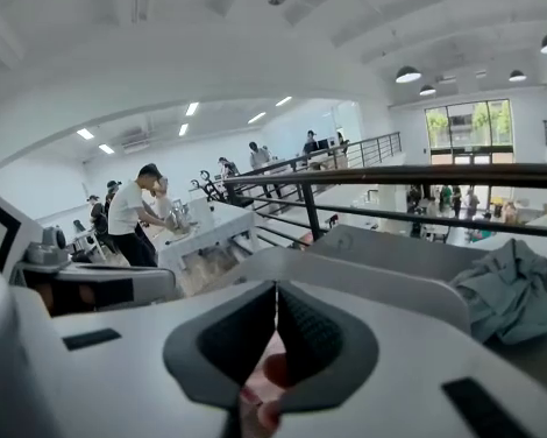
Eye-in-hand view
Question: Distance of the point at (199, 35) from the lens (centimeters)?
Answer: 156.5

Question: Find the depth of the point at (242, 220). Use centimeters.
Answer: 148.5

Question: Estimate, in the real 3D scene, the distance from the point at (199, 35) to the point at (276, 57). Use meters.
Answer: 1.354

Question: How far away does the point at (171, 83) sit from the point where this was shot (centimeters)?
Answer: 159.7

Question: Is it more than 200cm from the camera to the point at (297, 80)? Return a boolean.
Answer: true

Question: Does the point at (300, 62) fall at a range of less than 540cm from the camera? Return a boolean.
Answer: true

